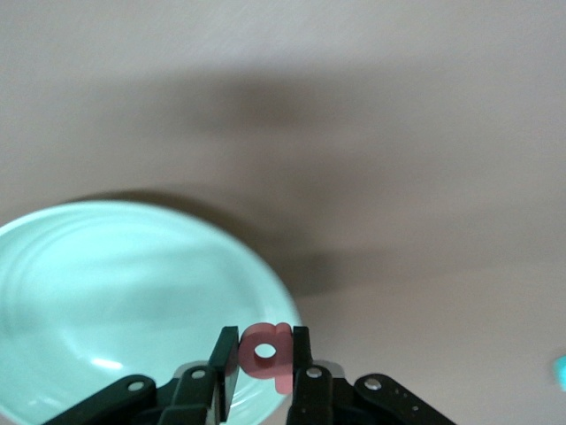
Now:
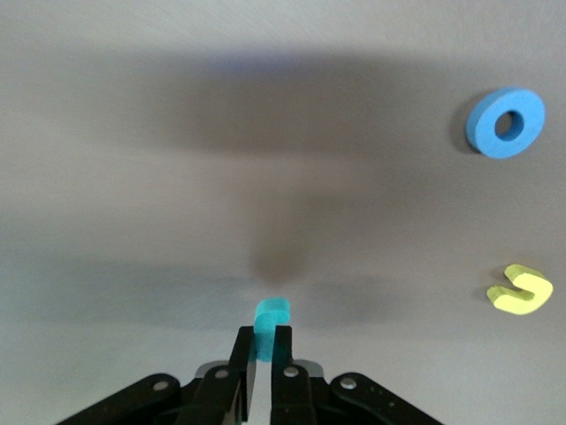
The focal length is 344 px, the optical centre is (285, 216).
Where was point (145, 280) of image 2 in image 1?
[489, 367]
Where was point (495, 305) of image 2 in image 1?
out of view
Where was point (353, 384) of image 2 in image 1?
on the gripper
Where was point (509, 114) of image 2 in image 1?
out of view
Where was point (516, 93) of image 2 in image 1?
out of view
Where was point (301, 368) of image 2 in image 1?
on the gripper
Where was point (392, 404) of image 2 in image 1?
on the gripper
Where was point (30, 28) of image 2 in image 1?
[472, 261]
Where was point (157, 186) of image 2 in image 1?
[513, 316]
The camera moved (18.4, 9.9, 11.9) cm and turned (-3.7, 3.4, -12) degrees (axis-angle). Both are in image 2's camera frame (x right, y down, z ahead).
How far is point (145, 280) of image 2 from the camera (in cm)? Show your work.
In image 1: (489, 367)
Lens distortion: small
Corrected for the turn = (489, 367) rotated by (3.7, -3.4, 12) degrees = (426, 372)
Parallax in x = 426 - 145 = 281 px
Pixels from centre = 426 - 285 = 141 px
Depth = (focal length * move right - pixels from centre * move ahead) / parallax = (344 * 18.4 - 141 * 11.9) / 281 = (6329.6 - 1677.9) / 281 = 4651.7 / 281 = 16.6 cm
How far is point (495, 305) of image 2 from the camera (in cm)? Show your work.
In image 1: out of view, so can't triangulate
Depth by eye: about 16.5 cm
